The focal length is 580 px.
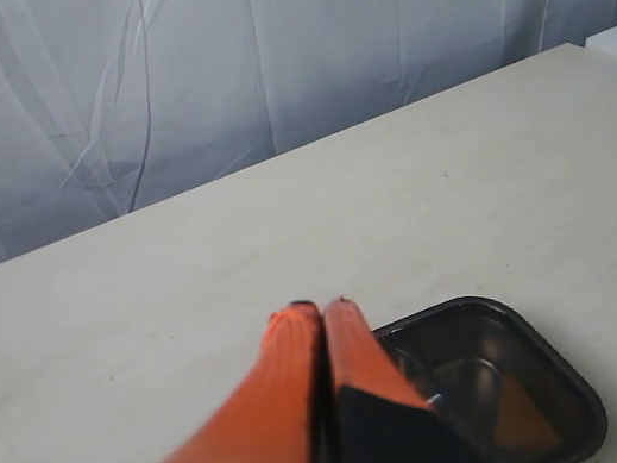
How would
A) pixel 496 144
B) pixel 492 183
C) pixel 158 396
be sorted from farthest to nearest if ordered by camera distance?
1. pixel 496 144
2. pixel 492 183
3. pixel 158 396

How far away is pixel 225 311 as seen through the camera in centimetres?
61.2

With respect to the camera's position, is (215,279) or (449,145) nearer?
(215,279)

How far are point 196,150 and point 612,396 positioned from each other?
1.980ft

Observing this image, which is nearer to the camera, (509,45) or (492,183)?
(492,183)

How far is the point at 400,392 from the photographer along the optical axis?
85 mm

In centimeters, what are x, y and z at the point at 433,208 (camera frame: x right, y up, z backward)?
(15.2, 2.8, -71.2)

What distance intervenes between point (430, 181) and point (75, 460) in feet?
1.639

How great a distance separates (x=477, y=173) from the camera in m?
0.761

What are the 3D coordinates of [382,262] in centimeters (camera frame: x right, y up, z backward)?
(8.1, -3.4, -64.7)

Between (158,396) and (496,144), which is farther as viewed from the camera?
(496,144)

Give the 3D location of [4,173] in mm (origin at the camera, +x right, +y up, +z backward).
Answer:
(-377, 73, -733)

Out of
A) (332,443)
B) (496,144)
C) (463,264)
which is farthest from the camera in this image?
(496,144)

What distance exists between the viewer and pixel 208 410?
52.6cm

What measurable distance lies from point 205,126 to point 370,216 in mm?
291

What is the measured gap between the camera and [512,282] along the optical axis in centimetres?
60.7

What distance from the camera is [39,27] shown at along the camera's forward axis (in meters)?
0.666

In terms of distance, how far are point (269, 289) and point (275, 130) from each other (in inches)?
13.78

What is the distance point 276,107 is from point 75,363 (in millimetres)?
470

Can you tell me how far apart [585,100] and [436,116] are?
0.746ft

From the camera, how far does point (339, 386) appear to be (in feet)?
0.287

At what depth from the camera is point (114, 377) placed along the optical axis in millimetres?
560

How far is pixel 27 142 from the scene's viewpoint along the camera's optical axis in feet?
2.388
